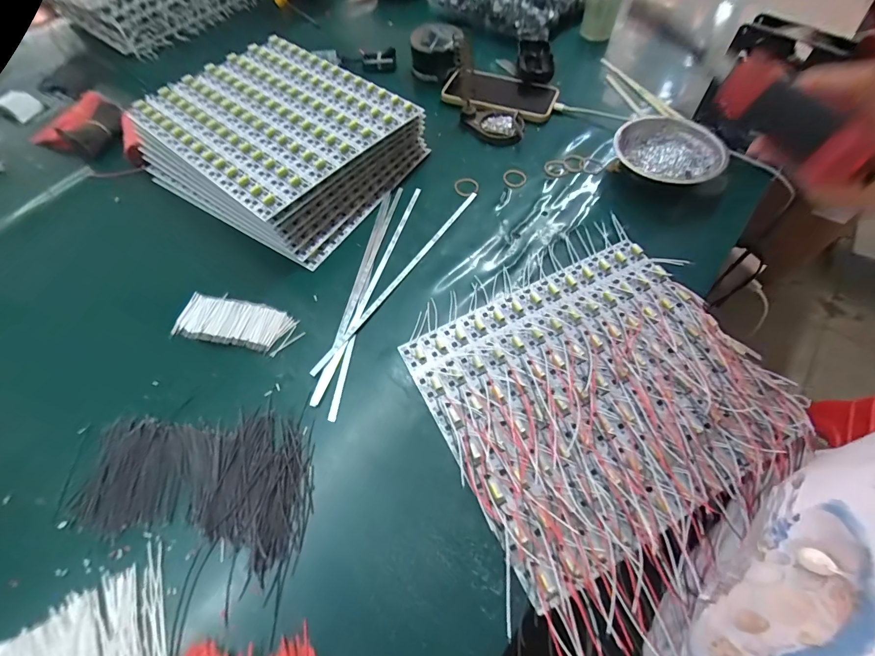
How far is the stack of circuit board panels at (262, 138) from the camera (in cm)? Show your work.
Edge pixels: (133, 101), (358, 226)
Physical size ≈ 33.5 cm
Size in the image = sqrt((358 - 133)^2 + (226 - 101)^2) = 257 px
Focal length ≈ 390 px
Depth = focal length * physical size / size in the image = 390 * 33.5 / 257 = 50.8 cm
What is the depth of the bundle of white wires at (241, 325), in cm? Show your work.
Edge pixels: (180, 312), (290, 332)
Physical size ≈ 11.6 cm
Size in the image = sqrt((290 - 180)^2 + (332 - 312)^2) = 112 px
Depth = focal length * physical size / size in the image = 390 * 11.6 / 112 = 40.4 cm
